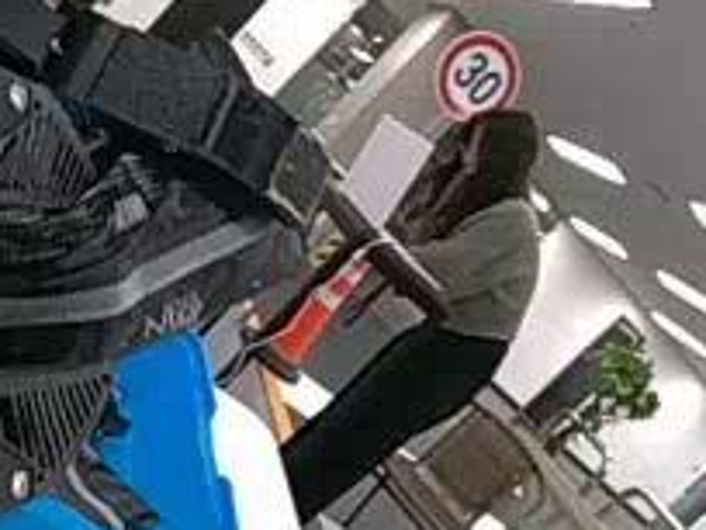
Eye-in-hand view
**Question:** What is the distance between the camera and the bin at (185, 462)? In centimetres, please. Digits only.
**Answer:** 52

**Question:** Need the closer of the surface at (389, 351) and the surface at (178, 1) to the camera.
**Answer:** surface at (389, 351)

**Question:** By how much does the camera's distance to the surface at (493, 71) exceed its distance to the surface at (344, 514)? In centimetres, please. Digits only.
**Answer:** 68

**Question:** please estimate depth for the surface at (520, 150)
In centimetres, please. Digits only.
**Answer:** 220

